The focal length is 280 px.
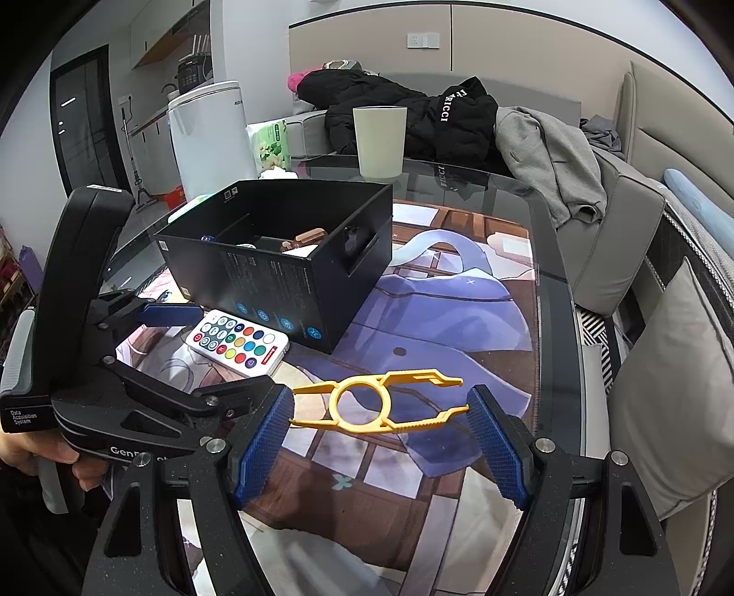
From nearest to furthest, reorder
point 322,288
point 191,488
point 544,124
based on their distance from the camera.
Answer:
point 191,488
point 322,288
point 544,124

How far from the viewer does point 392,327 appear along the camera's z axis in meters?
0.199

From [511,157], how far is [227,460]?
2.885 feet

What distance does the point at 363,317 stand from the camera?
206mm

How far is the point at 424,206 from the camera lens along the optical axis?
1.134 ft

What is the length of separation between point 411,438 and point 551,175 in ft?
2.725

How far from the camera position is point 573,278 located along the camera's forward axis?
73.8cm

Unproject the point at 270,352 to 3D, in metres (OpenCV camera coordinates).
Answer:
(-0.072, 0.023, 0.175)

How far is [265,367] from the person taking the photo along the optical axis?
0.167 meters

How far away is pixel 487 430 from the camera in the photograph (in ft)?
0.294

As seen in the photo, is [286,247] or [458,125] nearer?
[286,247]

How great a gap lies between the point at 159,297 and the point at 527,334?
0.349 metres

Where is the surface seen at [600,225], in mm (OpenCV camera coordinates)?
(626, -263, 587)

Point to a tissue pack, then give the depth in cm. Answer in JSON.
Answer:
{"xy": [271, 142], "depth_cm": 44.9}

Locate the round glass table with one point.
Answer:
(551,284)

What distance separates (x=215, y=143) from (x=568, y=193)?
834mm

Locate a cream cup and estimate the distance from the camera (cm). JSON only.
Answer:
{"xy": [380, 140], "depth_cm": 36.8}

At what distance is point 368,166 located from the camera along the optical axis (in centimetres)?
40.6

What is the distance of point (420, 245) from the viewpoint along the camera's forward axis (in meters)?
0.276

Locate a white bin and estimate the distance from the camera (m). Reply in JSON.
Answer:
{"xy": [209, 138], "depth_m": 0.316}

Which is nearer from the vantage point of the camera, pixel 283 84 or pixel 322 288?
pixel 322 288

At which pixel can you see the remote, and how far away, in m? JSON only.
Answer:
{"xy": [239, 344], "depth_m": 0.180}
